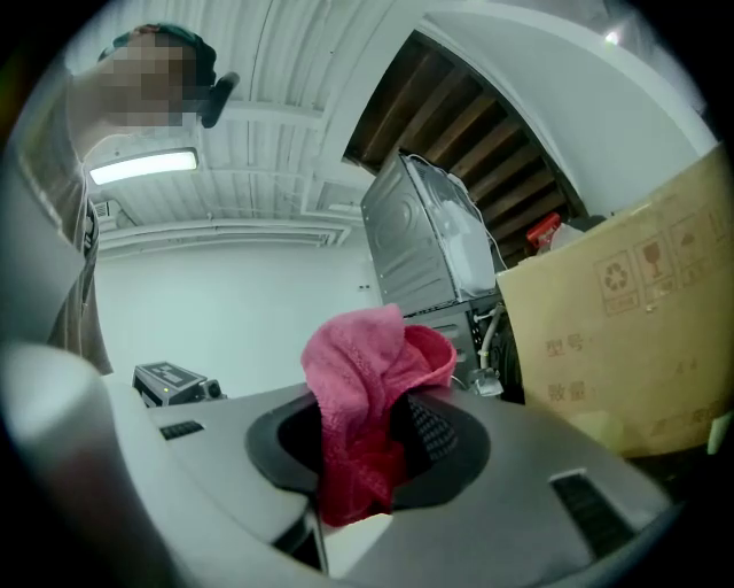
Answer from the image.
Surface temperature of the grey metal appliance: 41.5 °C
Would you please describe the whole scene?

This is a fisheye view of a white-walled room with a ribbed ceiling and a lit light fixture. A pink and red cloth sits in a dark opening in a grey surface, with a large cardboard box on the right and a grey metal appliance behind it. A person in a cap, whose face is pixelated, stands on the left.

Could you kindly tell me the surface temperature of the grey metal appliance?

41.5 °C

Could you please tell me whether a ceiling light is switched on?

Yes, one is lit.

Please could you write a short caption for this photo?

A pink cloth rests in a dark opening in a workshop-like room, seen through a fisheye lens.

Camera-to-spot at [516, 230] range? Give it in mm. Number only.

1409

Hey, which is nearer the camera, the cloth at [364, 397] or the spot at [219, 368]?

cloth at [364, 397]

